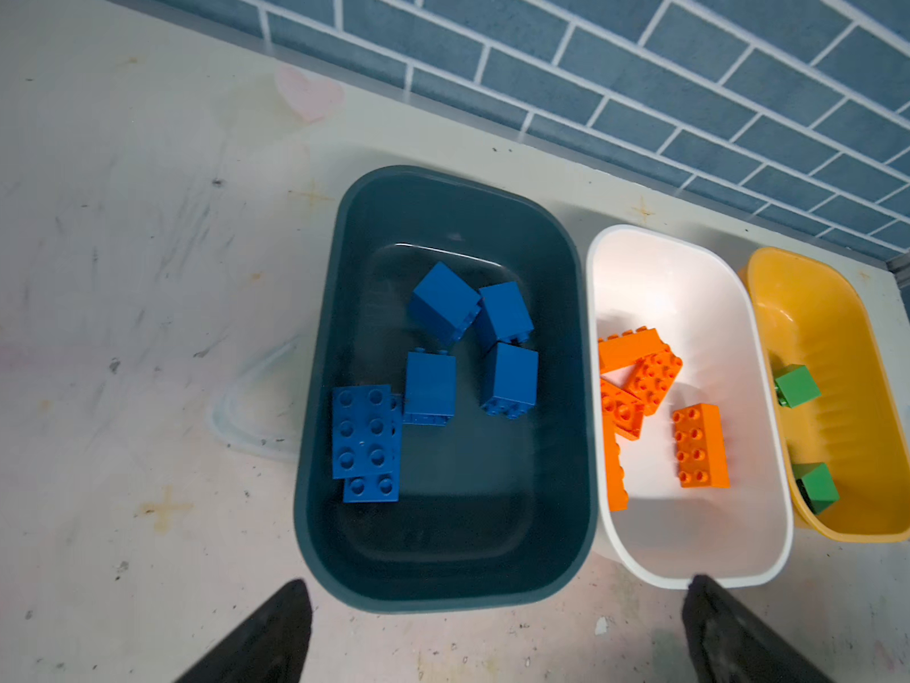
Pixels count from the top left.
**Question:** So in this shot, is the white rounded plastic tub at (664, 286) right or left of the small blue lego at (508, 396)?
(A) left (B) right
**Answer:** (B)

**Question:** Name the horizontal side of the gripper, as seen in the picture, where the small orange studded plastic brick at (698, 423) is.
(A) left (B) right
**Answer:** (B)

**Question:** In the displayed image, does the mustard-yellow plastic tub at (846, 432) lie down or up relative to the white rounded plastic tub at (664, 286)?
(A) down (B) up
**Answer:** (A)

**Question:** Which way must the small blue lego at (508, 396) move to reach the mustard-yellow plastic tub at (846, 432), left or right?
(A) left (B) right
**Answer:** (B)

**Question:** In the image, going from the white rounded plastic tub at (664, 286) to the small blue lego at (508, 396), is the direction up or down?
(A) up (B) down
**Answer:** (B)

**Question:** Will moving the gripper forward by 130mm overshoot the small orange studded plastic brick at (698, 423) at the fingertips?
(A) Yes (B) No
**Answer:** (B)

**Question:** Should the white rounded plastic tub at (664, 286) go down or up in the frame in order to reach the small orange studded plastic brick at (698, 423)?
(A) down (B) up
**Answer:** (A)

